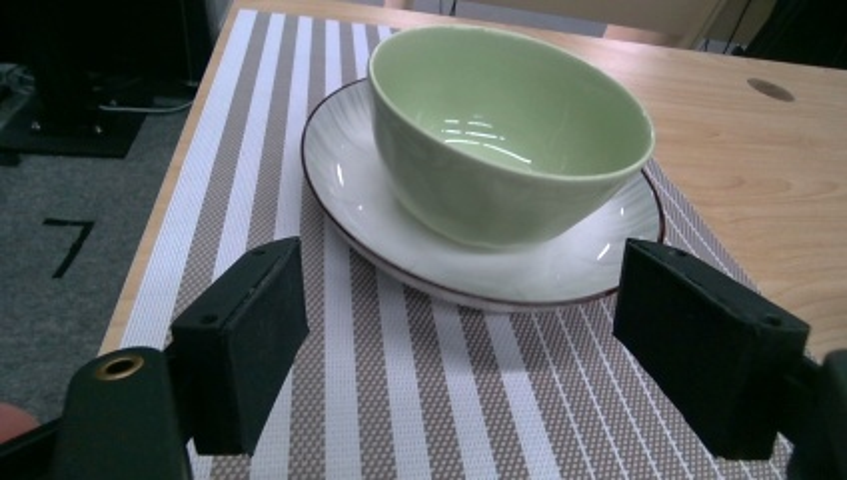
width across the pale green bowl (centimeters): 11
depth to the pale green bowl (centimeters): 24
